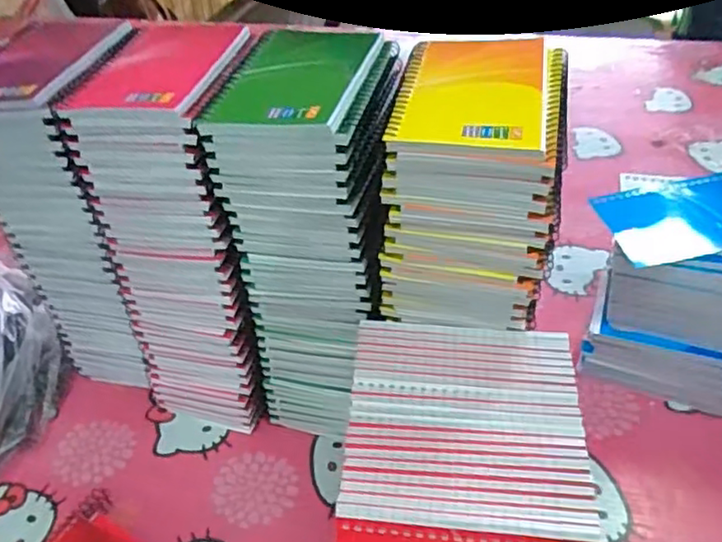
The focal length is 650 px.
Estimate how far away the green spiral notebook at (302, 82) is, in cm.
40.5
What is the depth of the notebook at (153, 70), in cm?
43.4
